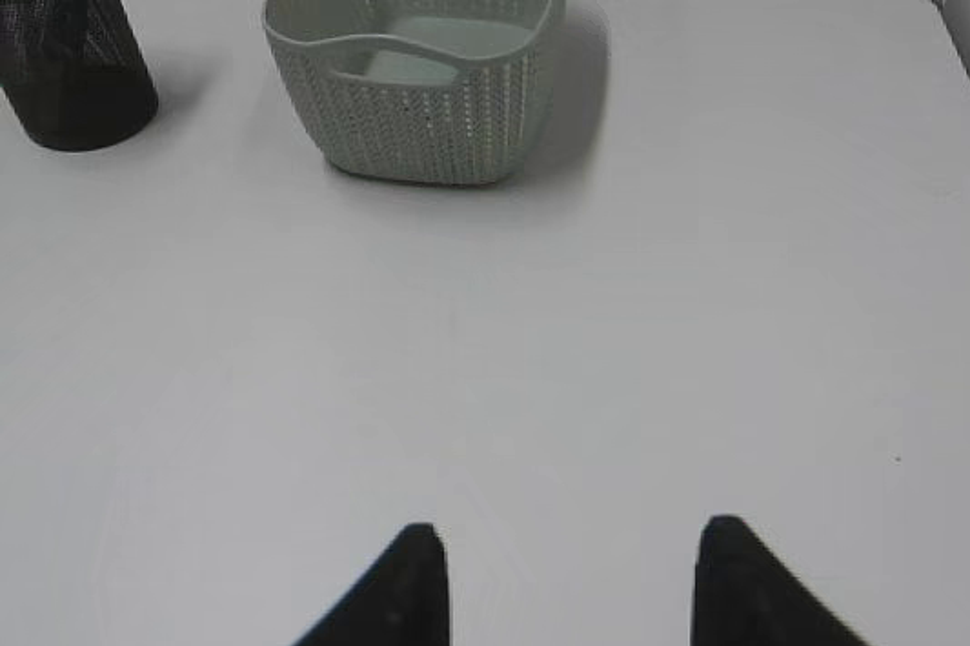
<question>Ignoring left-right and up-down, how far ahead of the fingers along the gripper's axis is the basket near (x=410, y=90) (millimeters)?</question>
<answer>376 millimeters</answer>
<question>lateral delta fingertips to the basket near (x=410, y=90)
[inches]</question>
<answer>3.0 inches to the left</answer>
